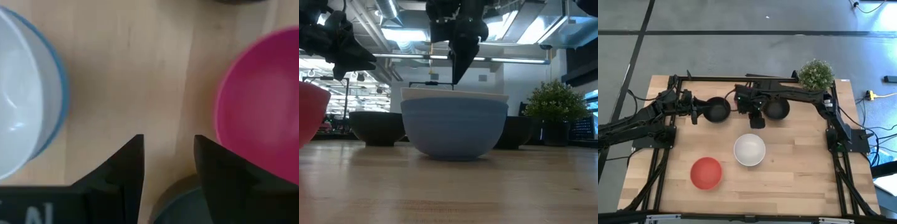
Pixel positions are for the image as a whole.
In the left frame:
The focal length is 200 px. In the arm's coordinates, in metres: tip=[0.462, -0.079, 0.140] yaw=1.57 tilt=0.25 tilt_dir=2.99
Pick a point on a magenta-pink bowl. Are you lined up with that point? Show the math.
Magenta-pink bowl: pixel (283, 102)
Going straight down, the gripper lands at: (150, 113)
Error right in the picture: about 0.157 m
Error up in the picture: about 0.016 m
Picture right, in the arm's axes = (cos(yaw), sin(yaw)) = (cos(1.57), sin(1.57)) = (0.001, 1.000)
Picture up, in the arm's axes = (-sin(yaw), cos(yaw)) = (-1.000, 0.001)
Move = error right * picture right + error up * picture up = 0.157 * (0.001, 1.000) + 0.016 * (-1.000, 0.001) = (-0.016, 0.157) m
New position = tip + move = (0.462, -0.079) + (-0.016, 0.157) = (0.446, 0.078) m
Distance to move = sqrt((-0.016)^2 + 0.157^2) = 0.158 m
Lined up (within 0.02 m)? 0.158 >= 0.02, so no
